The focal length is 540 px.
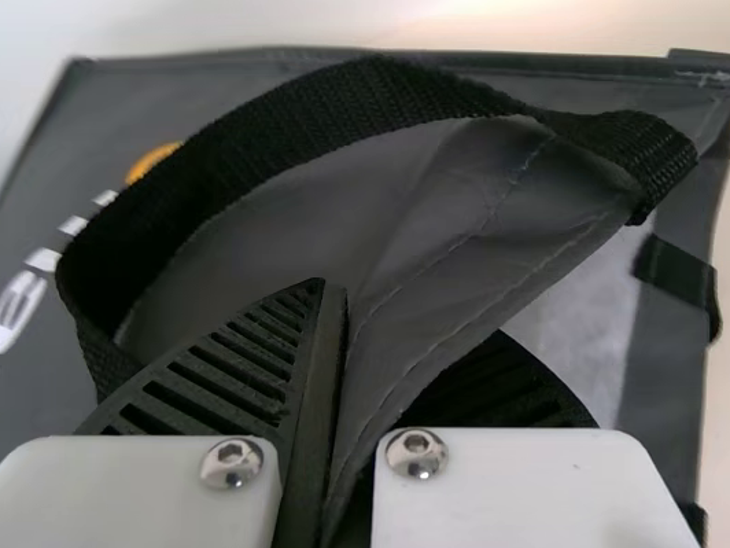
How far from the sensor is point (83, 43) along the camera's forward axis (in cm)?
41.6

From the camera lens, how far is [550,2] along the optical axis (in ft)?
1.441

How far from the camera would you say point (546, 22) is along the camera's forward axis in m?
0.433

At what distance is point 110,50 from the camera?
42.5 cm

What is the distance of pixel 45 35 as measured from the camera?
0.403m

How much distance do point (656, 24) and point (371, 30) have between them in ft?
0.776

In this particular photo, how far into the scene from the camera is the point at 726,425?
0.996 ft

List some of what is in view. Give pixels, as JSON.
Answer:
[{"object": "bag", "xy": [434, 214]}]

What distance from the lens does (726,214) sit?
1.125 ft

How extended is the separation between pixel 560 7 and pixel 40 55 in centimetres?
42.4

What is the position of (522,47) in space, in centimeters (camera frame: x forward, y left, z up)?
(43.1, -13.1, 18.9)

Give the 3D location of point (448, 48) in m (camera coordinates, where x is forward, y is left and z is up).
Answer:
(0.449, -0.072, 0.194)

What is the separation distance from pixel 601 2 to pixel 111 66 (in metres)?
0.409

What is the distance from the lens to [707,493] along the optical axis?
0.967 feet
